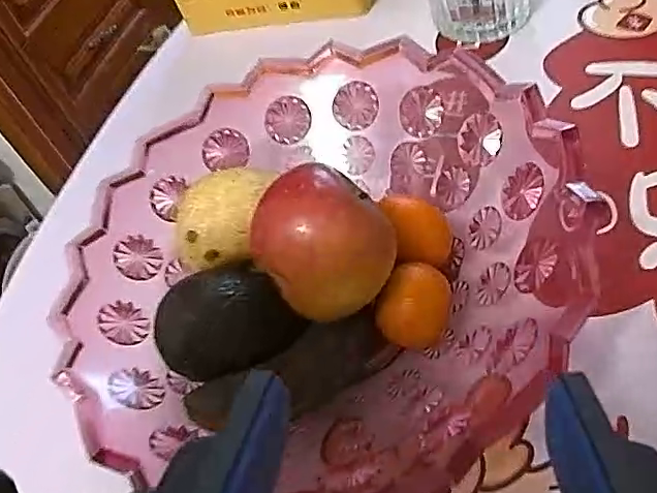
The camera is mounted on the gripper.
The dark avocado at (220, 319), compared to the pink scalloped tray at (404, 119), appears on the left side in the image.
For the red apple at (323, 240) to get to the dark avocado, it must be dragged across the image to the left.
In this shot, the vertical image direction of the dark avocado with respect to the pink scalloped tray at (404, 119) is down.
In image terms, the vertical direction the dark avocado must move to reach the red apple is up.
